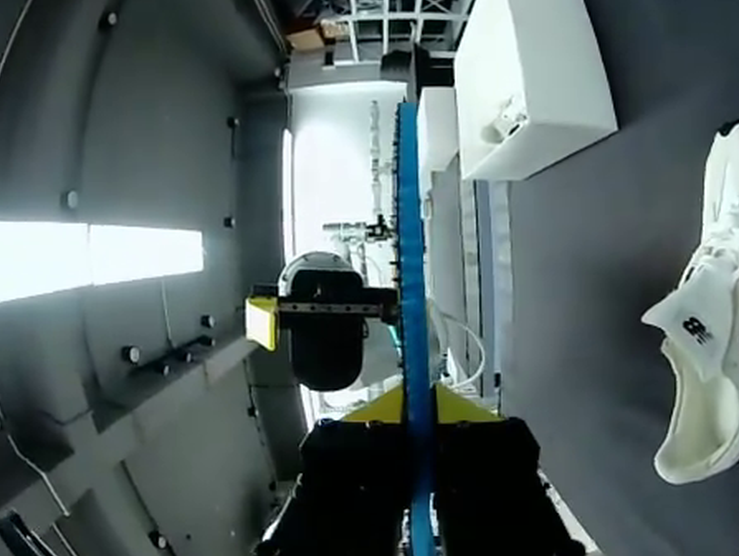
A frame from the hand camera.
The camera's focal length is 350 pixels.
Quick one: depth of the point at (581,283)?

about 49.0 cm

